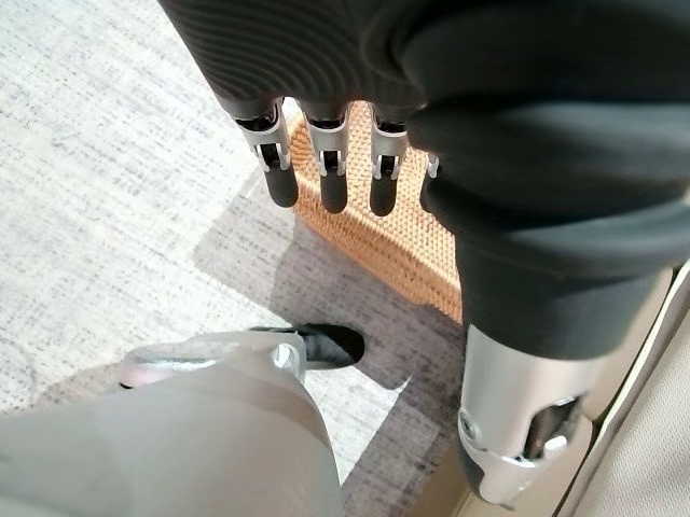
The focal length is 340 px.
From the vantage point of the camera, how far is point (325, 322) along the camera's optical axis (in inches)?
21.62

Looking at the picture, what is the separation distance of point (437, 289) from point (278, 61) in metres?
0.361

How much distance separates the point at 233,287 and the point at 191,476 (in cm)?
41.6

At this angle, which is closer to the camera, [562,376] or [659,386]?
[562,376]

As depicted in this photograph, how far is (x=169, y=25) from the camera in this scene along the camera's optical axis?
0.552 meters

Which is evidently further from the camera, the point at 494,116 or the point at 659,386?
the point at 659,386

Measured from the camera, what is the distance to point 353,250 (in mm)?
492

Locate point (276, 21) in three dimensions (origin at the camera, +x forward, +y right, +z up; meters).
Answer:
(0.062, -0.014, 0.047)

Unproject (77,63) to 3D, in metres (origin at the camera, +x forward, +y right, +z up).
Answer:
(0.523, -0.431, 0.336)

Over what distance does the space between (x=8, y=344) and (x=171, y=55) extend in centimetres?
50.3

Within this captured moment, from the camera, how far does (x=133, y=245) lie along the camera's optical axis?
0.514 meters

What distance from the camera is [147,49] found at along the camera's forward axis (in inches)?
21.31

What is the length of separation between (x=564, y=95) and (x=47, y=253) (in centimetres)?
65.7

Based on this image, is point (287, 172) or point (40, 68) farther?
point (40, 68)

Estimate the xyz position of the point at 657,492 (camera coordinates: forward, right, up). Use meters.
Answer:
(0.292, 0.269, -0.191)

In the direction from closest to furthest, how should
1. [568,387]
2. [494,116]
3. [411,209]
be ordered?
1. [494,116]
2. [568,387]
3. [411,209]

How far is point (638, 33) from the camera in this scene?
0.118 ft

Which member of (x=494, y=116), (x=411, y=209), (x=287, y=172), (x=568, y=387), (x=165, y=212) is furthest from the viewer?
(x=165, y=212)

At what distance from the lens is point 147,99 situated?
0.534m

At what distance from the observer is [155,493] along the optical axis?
12.4 cm

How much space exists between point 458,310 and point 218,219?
0.390 metres

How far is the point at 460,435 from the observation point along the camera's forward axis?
0.094 metres

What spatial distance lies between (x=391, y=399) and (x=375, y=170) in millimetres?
473
